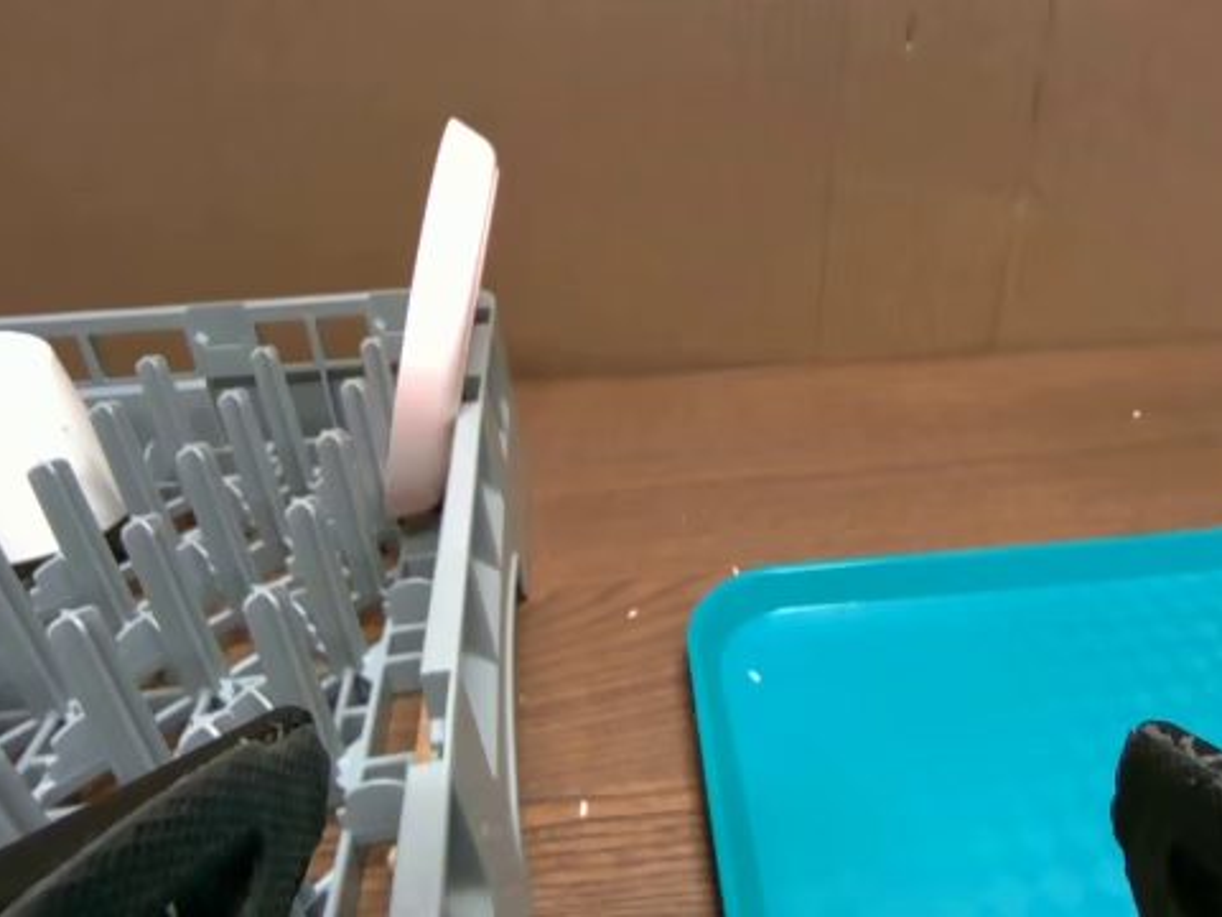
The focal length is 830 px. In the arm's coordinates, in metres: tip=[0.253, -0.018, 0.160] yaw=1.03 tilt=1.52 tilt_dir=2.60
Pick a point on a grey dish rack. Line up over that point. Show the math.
Grey dish rack: at (92, 683)
Going straight down, the gripper lands: below the image
Offset right in the image ~ -0.184 m
Offset up in the image ~ 0.112 m
Image right, in the arm's axes = (cos(yaw), sin(yaw)) = (cos(1.03), sin(1.03)) = (0.515, 0.857)
Image up, in the arm's axes = (-sin(yaw), cos(yaw)) = (-0.857, 0.515)
Move = offset right * image right + offset up * image up = -0.184 * (0.515, 0.857) + 0.112 * (-0.857, 0.515) = (-0.191, -0.100) m
New position = tip + move = (0.253, -0.018) + (-0.191, -0.100) = (0.062, -0.118) m
Distance to move = sqrt((-0.191)**2 + (-0.100)**2) = 0.216 m
Already lined up (within 0.02 m)? 0.216 >= 0.02, so no
